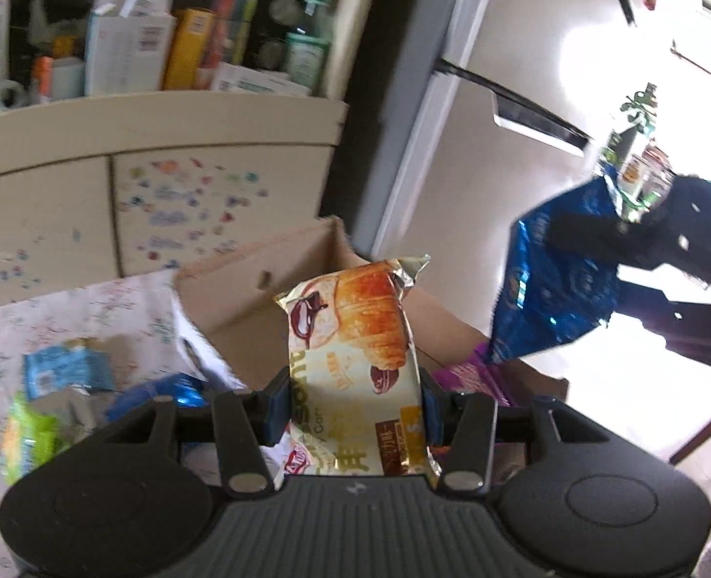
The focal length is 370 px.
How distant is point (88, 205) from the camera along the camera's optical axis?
0.943 ft

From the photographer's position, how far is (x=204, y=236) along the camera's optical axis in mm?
403

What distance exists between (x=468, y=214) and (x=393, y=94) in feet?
0.685

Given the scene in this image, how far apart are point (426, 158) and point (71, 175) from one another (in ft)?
1.277

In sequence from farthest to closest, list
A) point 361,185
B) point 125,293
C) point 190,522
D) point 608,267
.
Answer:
point 361,185 → point 125,293 → point 608,267 → point 190,522

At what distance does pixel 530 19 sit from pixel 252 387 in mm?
525

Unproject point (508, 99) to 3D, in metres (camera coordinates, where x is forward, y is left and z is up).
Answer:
(0.405, -0.202, 0.250)

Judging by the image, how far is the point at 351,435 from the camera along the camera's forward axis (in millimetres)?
120

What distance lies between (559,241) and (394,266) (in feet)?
0.236

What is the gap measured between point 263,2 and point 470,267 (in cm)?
54.4

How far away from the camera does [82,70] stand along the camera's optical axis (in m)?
0.224

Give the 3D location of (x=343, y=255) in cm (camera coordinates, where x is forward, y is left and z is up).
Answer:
(39.4, 1.3, 3.6)

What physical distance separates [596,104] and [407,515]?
2.800 ft

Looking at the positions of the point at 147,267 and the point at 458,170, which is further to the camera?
the point at 458,170

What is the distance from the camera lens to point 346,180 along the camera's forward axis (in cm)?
54.9

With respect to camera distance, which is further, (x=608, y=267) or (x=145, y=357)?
(x=145, y=357)

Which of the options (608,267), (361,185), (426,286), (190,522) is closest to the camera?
(190,522)

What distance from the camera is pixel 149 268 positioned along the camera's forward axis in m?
0.379

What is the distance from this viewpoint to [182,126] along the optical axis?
12.07 inches

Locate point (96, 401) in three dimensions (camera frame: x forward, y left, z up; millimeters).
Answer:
(230, 209, -91)

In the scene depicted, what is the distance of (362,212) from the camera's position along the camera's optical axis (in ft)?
1.787

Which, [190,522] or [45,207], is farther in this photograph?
[45,207]

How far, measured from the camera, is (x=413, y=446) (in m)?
0.116
